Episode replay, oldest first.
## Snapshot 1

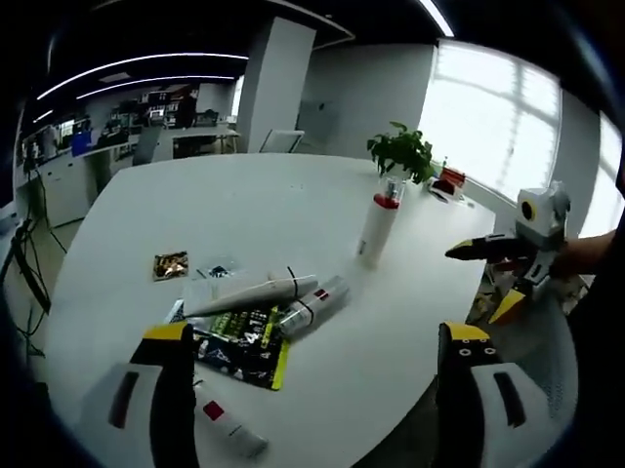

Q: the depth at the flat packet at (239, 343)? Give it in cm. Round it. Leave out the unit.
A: 20
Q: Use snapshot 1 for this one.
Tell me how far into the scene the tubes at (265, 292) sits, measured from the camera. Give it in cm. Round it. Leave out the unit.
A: 26
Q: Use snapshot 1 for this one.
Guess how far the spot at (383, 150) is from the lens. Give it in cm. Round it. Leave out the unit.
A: 99
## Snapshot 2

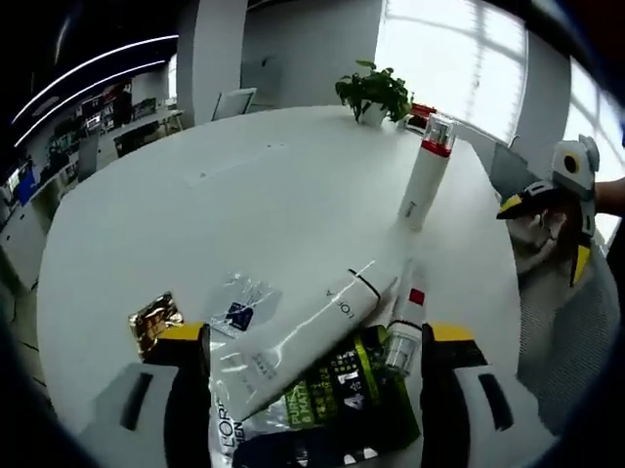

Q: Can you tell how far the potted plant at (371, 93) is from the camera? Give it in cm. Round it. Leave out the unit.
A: 73
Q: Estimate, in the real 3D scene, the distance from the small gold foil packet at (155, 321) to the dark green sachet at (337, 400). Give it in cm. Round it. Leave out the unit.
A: 18
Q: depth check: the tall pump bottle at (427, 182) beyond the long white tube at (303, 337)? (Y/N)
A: Y
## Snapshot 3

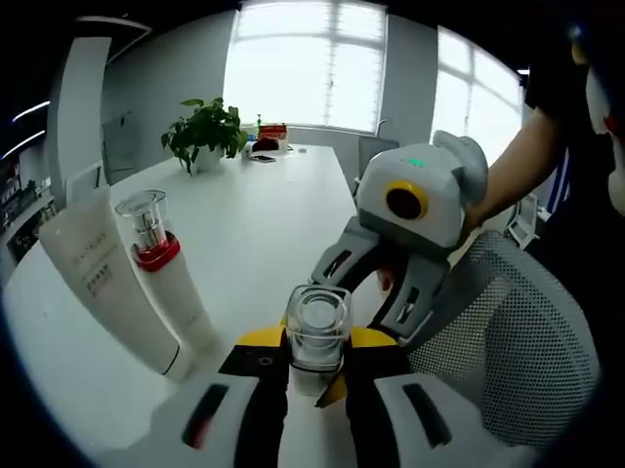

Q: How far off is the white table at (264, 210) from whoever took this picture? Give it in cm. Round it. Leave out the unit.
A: 49
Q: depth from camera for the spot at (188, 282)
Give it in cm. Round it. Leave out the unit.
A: 15
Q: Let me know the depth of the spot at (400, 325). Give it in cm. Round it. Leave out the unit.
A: 12
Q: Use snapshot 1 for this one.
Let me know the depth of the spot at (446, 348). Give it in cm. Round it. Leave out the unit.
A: 7
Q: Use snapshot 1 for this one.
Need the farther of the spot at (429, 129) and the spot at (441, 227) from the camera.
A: spot at (429, 129)
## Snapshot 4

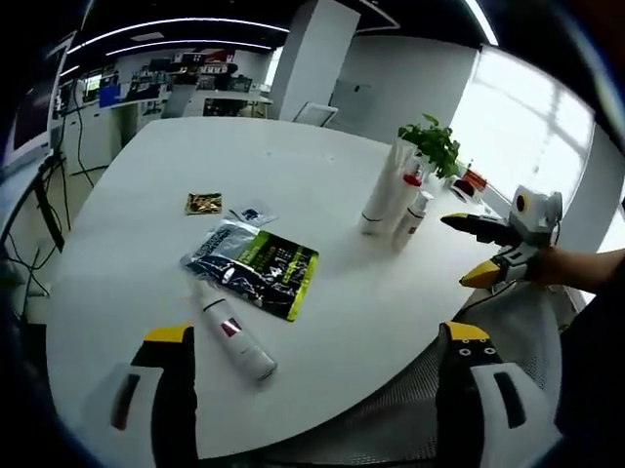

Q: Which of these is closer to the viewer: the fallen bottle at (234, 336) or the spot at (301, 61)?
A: fallen bottle at (234, 336)
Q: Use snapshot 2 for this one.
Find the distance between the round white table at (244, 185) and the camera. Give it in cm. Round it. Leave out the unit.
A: 34
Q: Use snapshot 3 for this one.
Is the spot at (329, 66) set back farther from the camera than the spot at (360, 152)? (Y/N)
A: Y
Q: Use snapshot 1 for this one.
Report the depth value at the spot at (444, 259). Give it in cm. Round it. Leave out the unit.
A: 45
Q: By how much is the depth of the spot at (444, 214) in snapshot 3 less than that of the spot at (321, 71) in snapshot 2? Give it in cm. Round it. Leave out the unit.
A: 201
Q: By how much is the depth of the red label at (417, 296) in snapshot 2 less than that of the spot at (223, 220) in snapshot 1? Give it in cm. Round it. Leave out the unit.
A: 26
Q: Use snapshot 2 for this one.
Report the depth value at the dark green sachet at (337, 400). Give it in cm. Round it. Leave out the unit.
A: 12
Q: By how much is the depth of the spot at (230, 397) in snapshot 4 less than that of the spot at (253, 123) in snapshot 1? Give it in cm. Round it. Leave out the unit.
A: 232
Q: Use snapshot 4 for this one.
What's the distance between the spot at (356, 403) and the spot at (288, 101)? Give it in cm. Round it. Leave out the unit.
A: 306
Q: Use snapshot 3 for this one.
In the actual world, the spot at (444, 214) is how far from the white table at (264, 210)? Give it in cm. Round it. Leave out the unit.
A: 44
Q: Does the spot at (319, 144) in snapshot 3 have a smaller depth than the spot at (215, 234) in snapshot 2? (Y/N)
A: N
